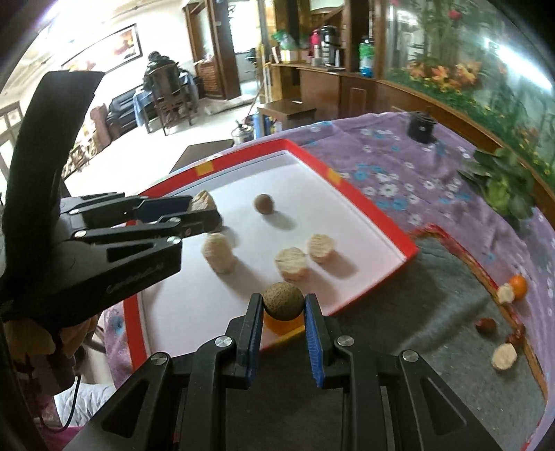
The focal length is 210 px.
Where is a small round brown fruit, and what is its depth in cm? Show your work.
Position in the image: (284, 299)
Edge pixels: (264, 304), (303, 298)
Span in pixels = √((303 - 264)² + (304 - 298)²) = 39 px
Physical span ≈ 2.1 cm
Distance = focal length · physical span / span in pixels = 210 · 2.1 / 39 = 11.3 cm
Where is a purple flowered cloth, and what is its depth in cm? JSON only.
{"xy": [413, 180], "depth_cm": 27.5}
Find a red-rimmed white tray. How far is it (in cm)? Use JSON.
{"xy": [187, 309], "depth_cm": 17.5}
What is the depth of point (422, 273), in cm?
18.1
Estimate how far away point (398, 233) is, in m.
0.182
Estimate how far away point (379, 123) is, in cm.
39.3
